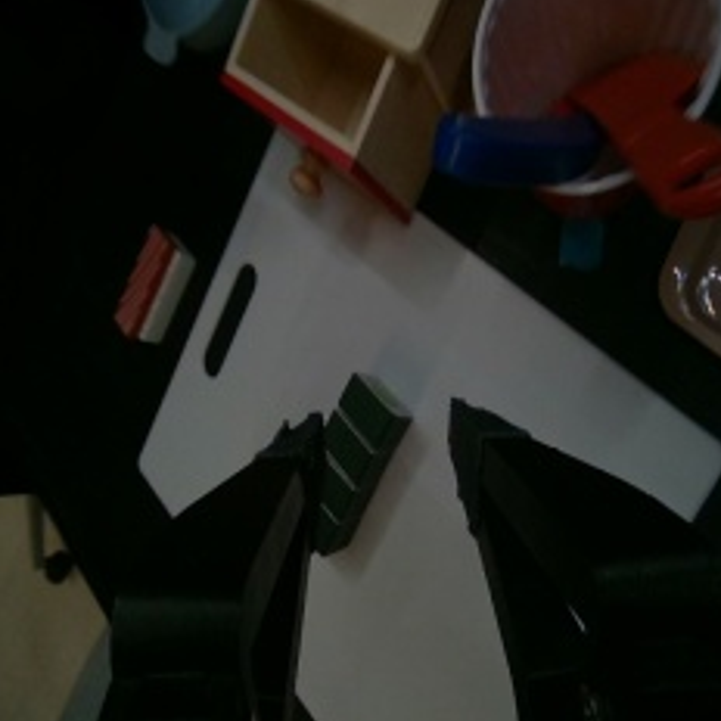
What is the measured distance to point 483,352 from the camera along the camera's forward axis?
0.32m

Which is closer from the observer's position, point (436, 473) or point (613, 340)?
point (613, 340)

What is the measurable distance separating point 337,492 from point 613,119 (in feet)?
0.72

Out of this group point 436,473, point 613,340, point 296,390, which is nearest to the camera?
point 613,340

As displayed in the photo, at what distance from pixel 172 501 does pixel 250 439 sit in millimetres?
94

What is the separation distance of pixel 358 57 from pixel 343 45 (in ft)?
0.06

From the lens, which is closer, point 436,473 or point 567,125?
point 567,125

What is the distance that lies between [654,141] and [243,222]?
0.31 m

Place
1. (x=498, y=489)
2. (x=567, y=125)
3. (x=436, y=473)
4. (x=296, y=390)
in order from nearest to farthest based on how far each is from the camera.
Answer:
(x=498, y=489), (x=567, y=125), (x=436, y=473), (x=296, y=390)

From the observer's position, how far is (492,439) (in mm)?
113

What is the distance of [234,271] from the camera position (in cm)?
40.9

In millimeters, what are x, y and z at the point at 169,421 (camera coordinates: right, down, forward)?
(-170, 40, 430)

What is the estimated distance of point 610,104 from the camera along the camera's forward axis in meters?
0.22

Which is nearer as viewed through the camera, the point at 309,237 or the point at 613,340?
the point at 613,340

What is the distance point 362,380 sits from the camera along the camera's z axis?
31.9cm

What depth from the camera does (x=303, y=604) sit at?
114 mm

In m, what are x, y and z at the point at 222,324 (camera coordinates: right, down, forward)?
(-0.117, -0.022, 0.411)

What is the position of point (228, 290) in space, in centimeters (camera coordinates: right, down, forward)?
(-11.1, -4.4, 41.0)

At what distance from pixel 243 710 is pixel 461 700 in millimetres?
282

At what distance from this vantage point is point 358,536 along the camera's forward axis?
347 millimetres

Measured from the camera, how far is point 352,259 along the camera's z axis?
14.26 inches

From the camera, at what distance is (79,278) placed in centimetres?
49.6

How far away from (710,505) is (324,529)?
22.5 centimetres
